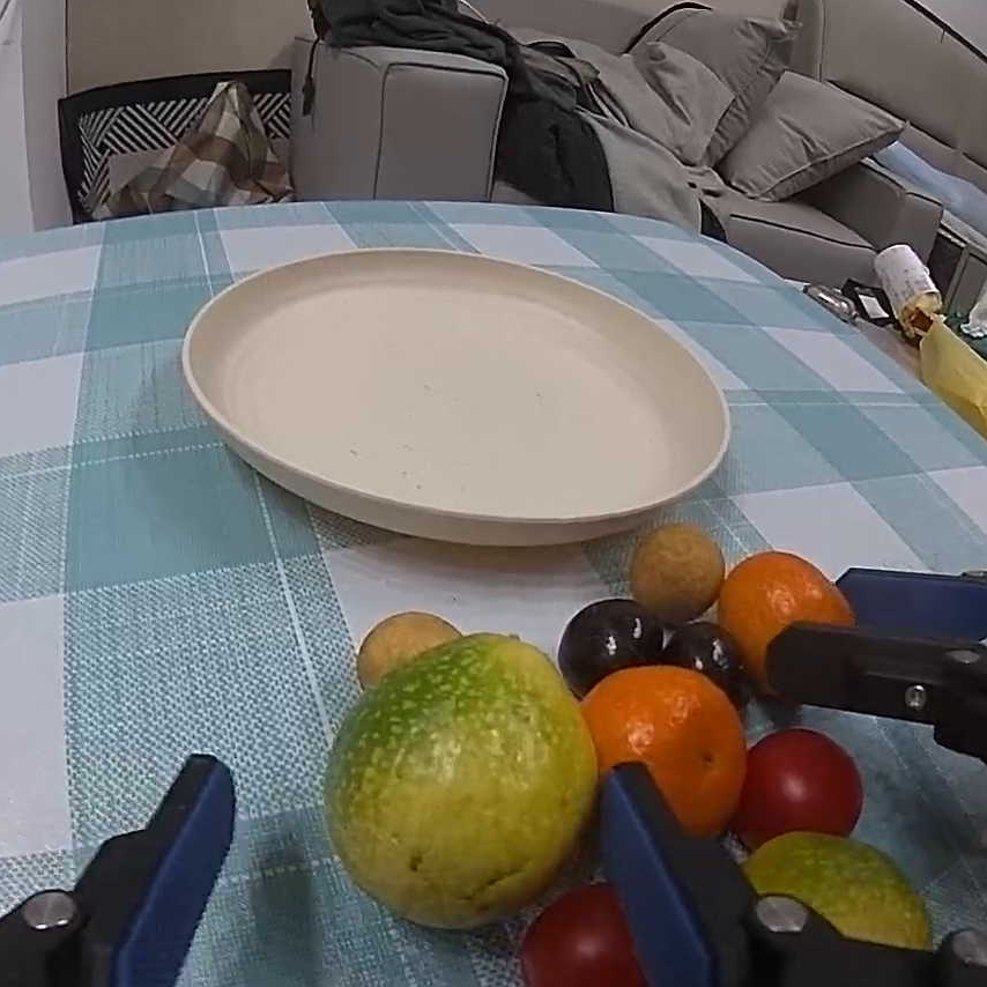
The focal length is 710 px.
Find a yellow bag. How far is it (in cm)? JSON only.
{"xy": [956, 373], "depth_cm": 52.1}
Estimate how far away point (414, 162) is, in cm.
86.8
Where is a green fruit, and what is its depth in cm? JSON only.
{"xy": [462, 765], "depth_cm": 10.5}
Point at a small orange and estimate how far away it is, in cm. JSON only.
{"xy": [667, 718], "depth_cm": 12.8}
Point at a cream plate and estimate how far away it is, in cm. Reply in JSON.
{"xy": [430, 394], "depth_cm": 25.8}
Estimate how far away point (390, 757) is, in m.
0.108
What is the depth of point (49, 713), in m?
0.151
